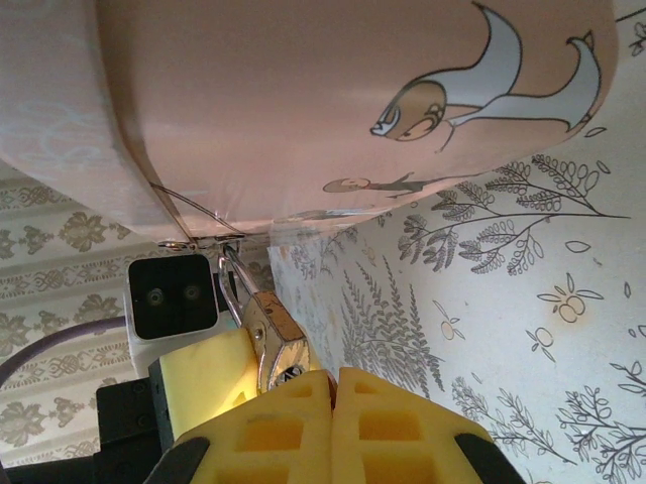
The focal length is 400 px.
Estimate how far from the lens pixel (596, 418) is. (in millimetres)
Answer:
100 millimeters
Depth check: which is nearer the camera, pixel (160, 292) or pixel (99, 367)?
Answer:
pixel (160, 292)
Can you tell if pixel (619, 137) is more than 37 millimeters away from the camera?
Answer:
yes
Distance, pixel (340, 308) to pixel (563, 372) (millimetres)?
Answer:
206 millimeters
Taking depth into account, what's the distance between pixel (99, 367) and pixel (619, 137) (millimetres)?
Answer:
748 millimeters
